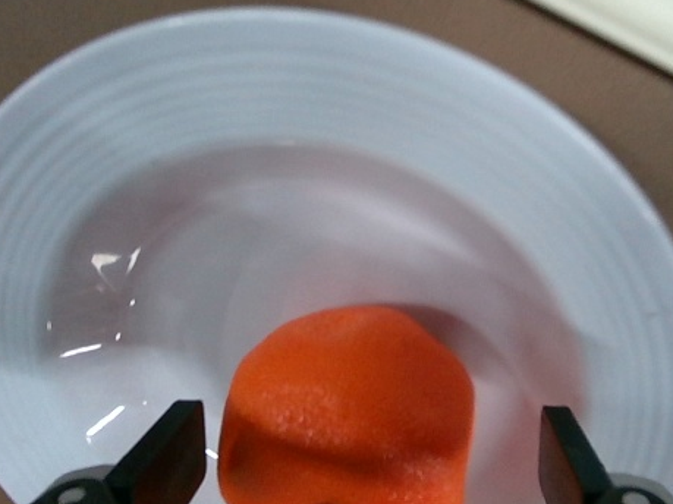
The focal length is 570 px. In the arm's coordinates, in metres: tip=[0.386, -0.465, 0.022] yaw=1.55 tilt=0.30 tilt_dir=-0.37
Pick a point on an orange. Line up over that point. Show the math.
Orange: pixel (348, 430)
Going straight down, the gripper lands at: (373, 436)
Error right in the picture ≈ -0.001 m
Error up in the picture ≈ 0.026 m
Picture right, in the arm's axes = (cos(yaw), sin(yaw)) = (cos(1.55), sin(1.55)) = (0.021, 1.000)
Picture up, in the arm's axes = (-sin(yaw), cos(yaw)) = (-1.000, 0.021)
Move = error right × picture right + error up × picture up = -0.001 × (0.021, 1.000) + 0.026 × (-1.000, 0.021) = (-0.026, 0.000) m
Goal = tip + move = (0.386, -0.465) + (-0.026, 0.000) = (0.360, -0.465) m
Distance to move = √((-0.026)² + 0.000²) = 0.026 m
Already lined up (within 0.02 m)? 0.026 ≥ 0.02, so no
